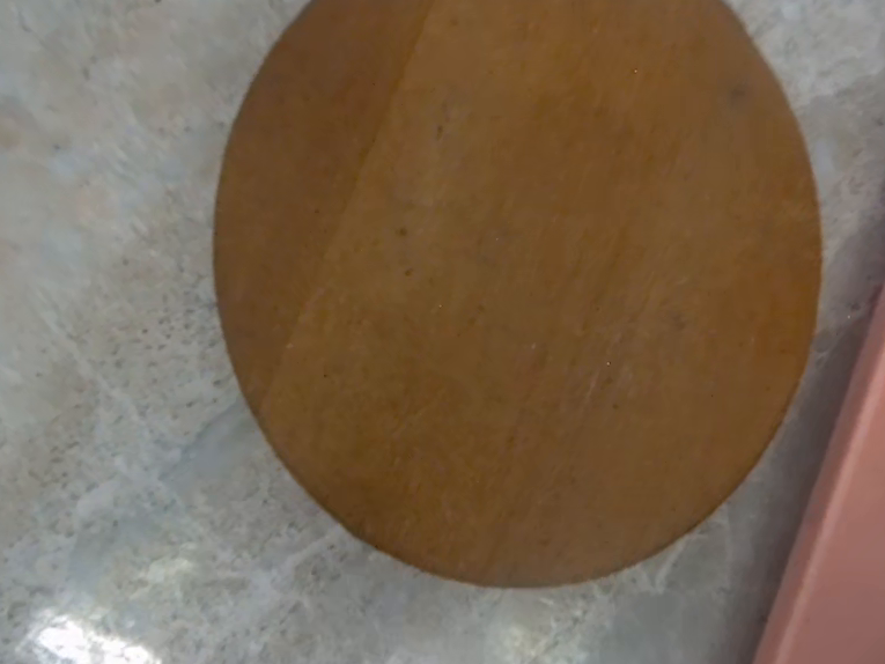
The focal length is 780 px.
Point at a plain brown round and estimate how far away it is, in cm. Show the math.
Location: (515, 245)
Edges: (213, 249), (821, 249)
Size in pixels = 821 - 213 = 608 px
Actual size ≈ 10.8 cm
Depth = focal length · actual size / size in pixels = 780 · 10.8 / 608 = 13.9 cm
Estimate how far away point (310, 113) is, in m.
0.128
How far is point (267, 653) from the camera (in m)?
0.138
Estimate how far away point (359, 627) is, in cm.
14.0
